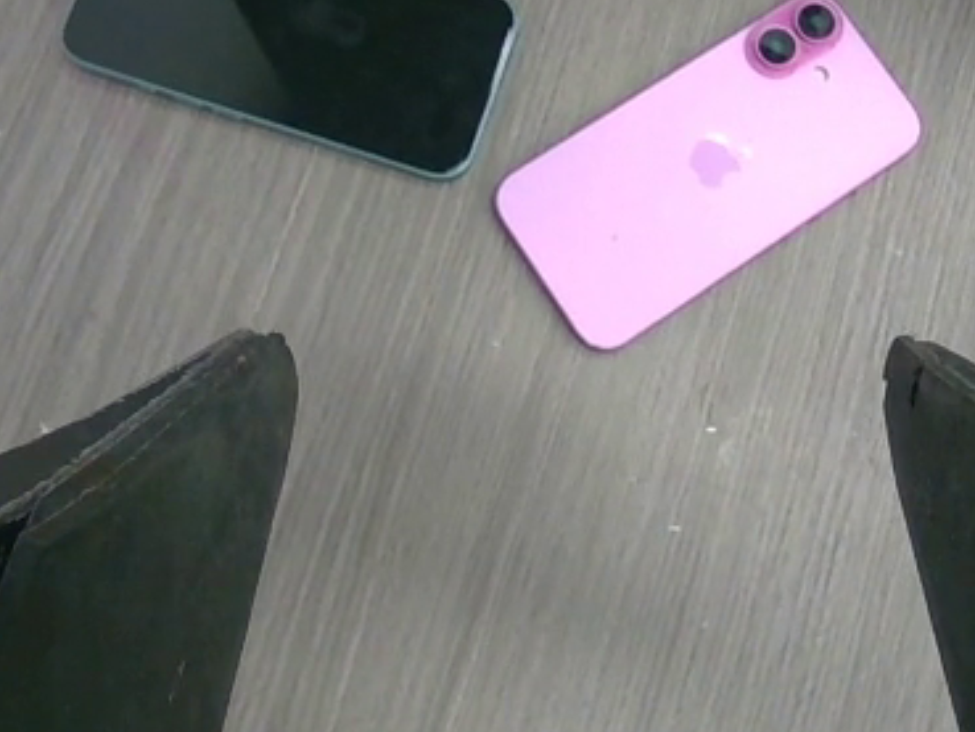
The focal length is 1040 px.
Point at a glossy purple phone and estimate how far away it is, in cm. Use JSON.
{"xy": [667, 194], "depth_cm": 36.0}
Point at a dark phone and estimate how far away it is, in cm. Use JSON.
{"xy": [220, 9], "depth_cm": 35.7}
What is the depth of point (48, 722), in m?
0.08
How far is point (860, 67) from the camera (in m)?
0.37
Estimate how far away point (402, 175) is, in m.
0.36
